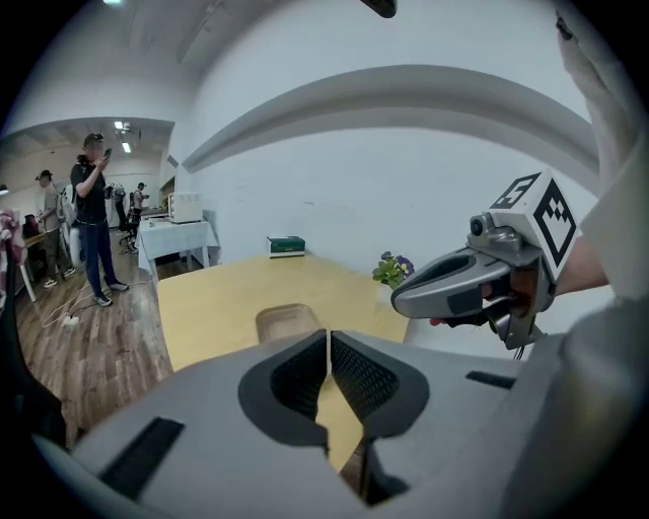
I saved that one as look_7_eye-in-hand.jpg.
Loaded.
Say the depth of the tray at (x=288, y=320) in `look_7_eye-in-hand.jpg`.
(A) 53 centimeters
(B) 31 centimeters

B

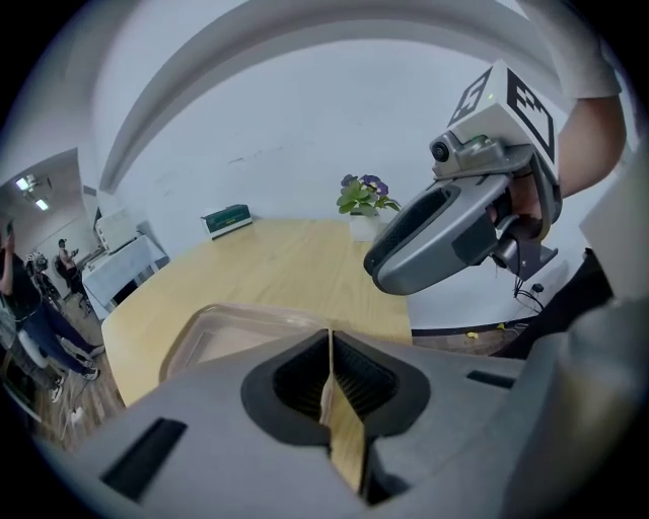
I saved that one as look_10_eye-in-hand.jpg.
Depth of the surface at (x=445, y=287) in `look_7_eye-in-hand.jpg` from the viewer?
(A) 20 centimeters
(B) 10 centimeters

B

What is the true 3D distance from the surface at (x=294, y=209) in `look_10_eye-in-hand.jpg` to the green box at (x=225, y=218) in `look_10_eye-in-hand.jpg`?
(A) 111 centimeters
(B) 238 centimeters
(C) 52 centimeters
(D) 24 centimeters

D

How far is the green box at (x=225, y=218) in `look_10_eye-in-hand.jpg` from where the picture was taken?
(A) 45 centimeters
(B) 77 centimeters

A

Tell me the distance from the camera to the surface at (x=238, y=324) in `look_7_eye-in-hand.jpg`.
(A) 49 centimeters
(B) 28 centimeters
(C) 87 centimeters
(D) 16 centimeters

B

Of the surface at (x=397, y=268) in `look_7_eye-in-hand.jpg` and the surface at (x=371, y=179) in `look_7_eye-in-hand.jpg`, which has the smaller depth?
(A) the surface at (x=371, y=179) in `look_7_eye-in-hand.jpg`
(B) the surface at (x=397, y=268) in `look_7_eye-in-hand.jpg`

B

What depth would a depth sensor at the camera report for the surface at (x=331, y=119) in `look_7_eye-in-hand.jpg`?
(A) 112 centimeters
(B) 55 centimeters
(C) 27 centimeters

B

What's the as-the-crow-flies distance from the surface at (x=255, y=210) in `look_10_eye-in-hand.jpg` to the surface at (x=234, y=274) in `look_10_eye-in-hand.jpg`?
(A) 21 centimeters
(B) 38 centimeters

B

